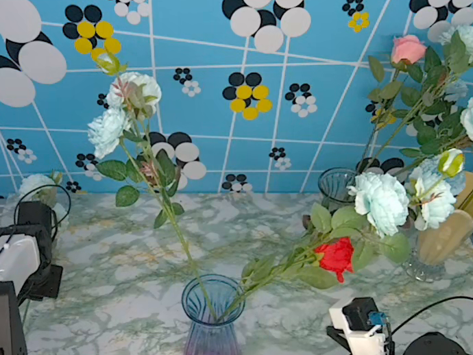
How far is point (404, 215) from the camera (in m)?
0.594
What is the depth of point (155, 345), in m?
0.987
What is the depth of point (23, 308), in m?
1.040
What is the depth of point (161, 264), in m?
1.111
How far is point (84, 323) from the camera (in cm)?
102.1
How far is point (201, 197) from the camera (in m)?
1.246
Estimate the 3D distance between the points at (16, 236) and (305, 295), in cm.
60.2
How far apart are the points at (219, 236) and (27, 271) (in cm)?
53.9
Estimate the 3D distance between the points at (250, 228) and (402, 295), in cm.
36.0
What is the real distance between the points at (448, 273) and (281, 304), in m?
0.378
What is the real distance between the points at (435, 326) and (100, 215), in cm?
77.5
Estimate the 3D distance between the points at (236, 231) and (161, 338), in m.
0.323
